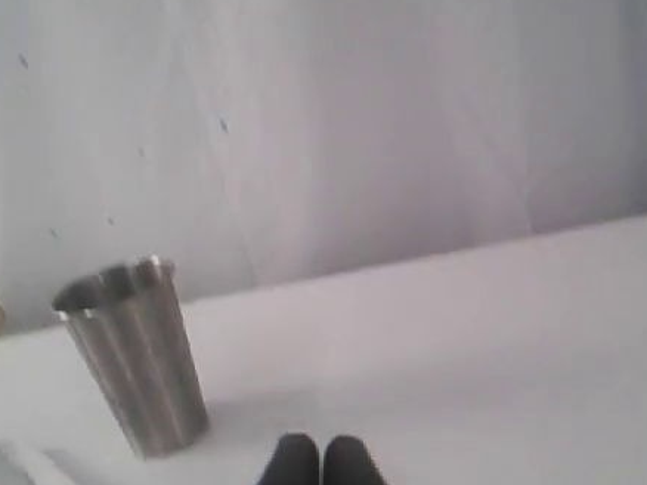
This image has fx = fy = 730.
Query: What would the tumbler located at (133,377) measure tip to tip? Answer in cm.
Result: 15.6
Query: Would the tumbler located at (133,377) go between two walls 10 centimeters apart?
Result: yes
